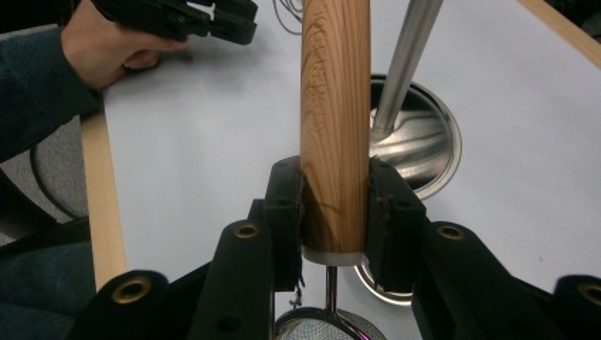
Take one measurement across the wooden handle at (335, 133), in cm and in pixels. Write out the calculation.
Real size ≈ 2.1 cm
Endpoints: (301, 133), (367, 133)
Apparent size = 367 - 301 = 66 px
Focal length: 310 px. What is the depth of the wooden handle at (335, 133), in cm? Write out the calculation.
Distance from the camera = focal length · real size / apparent size = 310 · 2.1 / 66 = 9.9 cm
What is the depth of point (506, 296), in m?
0.053
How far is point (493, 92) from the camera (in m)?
0.315
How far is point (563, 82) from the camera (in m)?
0.319
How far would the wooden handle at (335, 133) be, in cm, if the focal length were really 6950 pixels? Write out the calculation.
Distance from the camera = focal length · real size / apparent size = 6950 · 2.1 / 66 = 221.1 cm
